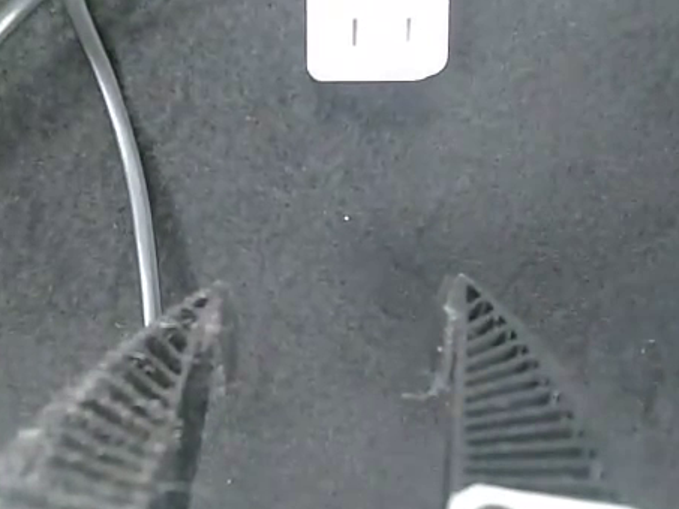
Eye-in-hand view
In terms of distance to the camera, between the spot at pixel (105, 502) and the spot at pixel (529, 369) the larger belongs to the spot at pixel (529, 369).
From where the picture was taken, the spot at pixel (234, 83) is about 0.163 m away.
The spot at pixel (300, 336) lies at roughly 0.184 m from the camera.
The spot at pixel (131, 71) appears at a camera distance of 0.159 m.
